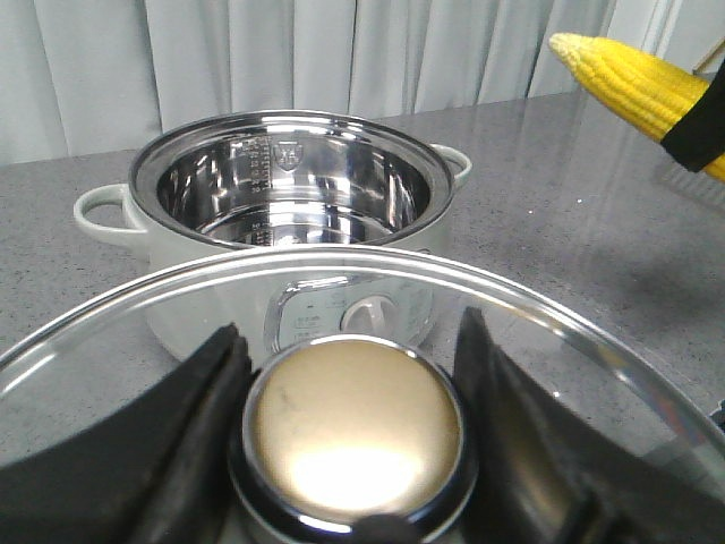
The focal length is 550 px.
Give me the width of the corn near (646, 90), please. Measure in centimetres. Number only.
4.5
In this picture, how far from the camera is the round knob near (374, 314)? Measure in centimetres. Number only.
29.3
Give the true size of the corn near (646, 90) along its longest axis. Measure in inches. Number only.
4.7
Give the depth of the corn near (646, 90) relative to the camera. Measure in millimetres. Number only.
398
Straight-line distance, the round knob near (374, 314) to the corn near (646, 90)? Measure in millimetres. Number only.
266
